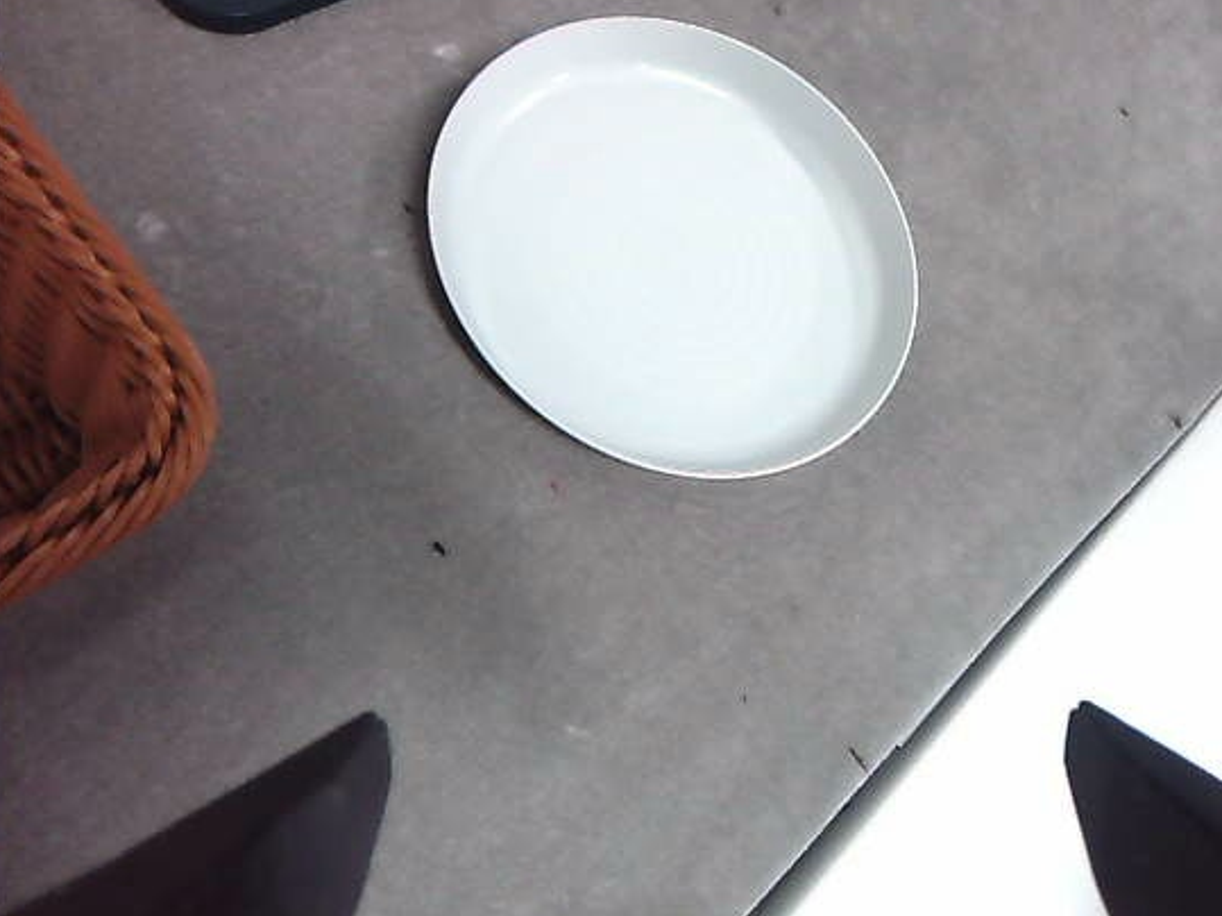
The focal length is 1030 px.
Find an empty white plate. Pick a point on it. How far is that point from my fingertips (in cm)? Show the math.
Where the fingertips would meet: pixel (739, 736), depth ~ 12.3 cm
Empty white plate: pixel (672, 241), depth ~ 39.3 cm
Ahead = object depth - fingertip depth = 39.3 - 12.3 = 27.0 cm
Right of the fingertips ~ -2.4 cm
Down from the fingertips ~ -12.4 cm
Straight-line distance = sqrt(ahead**2 + right**2 + down**2) = sqrt(27.0**2 + (-2.4)**2 + (-12.4)**2) = 29.8 cm
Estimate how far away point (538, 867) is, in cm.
31.5
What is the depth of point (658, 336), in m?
0.380
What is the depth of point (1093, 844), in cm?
11.3
